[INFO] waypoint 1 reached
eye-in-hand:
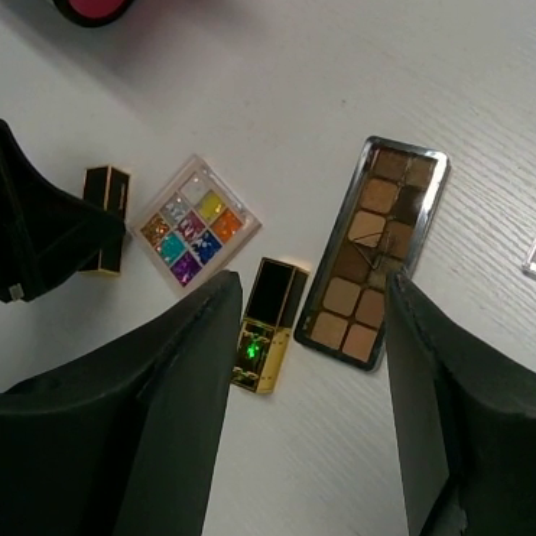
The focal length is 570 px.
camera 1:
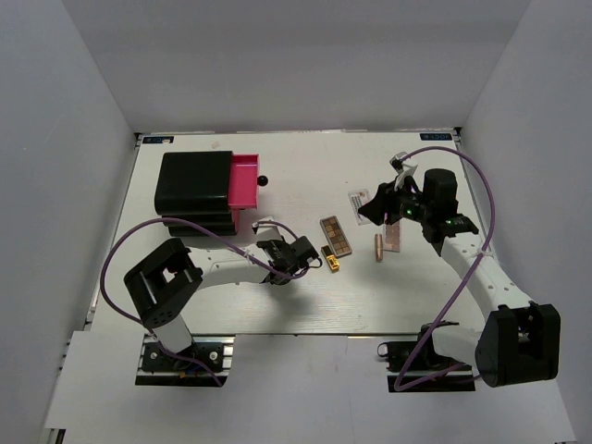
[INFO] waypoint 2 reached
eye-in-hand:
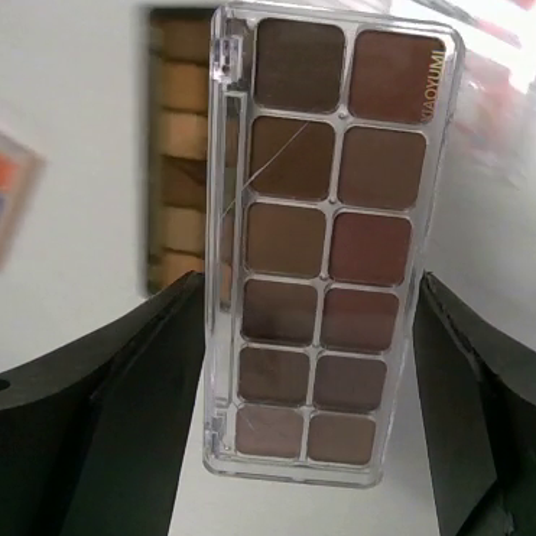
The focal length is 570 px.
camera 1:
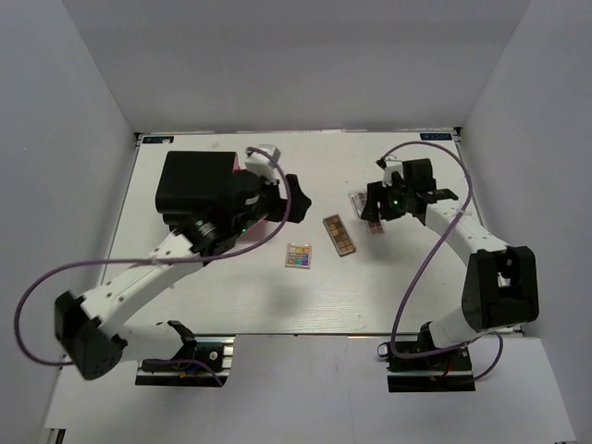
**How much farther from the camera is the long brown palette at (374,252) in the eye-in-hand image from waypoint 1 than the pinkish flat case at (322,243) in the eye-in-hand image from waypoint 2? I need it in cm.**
19.2

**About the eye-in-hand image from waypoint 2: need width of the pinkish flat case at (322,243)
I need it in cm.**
5.2

